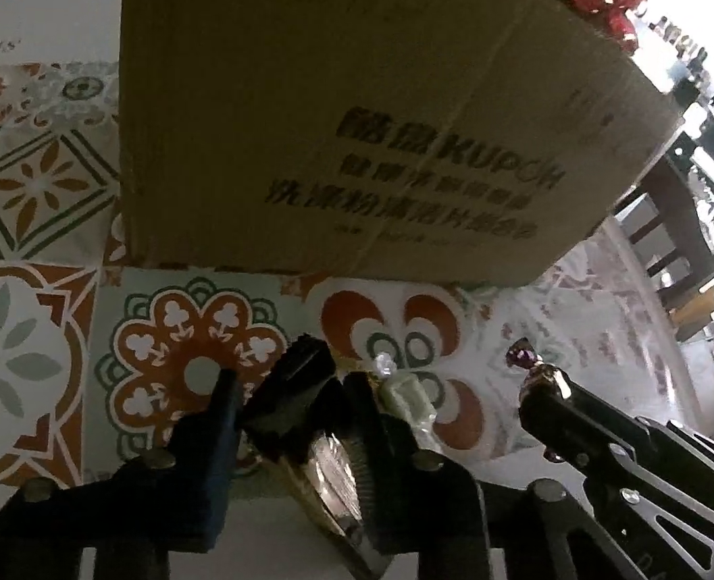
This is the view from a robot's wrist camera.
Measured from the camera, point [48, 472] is 105mm away.
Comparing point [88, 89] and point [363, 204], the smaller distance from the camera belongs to point [363, 204].
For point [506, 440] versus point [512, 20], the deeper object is point [506, 440].
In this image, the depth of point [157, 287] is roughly 160mm.
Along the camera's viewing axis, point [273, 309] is 177mm out.
